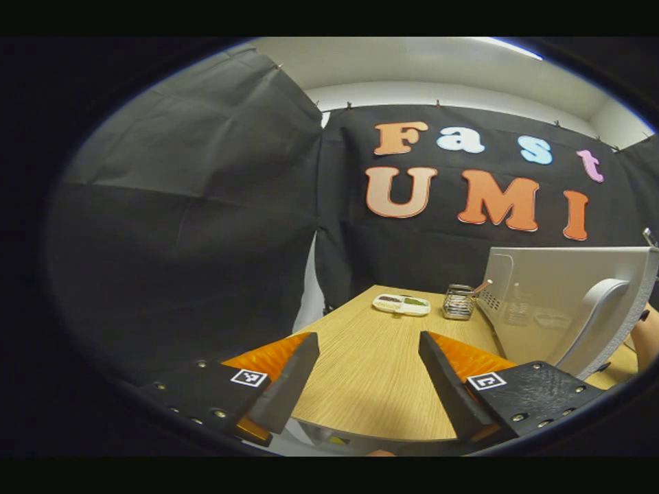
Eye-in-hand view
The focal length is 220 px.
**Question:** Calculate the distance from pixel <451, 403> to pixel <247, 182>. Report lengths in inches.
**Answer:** 32.6 in

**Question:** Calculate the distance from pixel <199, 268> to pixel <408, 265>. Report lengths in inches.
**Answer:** 32.3 in

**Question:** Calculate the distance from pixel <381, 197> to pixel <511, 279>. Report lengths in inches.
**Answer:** 27.7 in

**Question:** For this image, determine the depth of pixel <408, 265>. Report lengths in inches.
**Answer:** 36.3 in

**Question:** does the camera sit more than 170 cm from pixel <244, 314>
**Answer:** no

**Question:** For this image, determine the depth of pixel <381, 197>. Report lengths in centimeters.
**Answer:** 94.8 cm

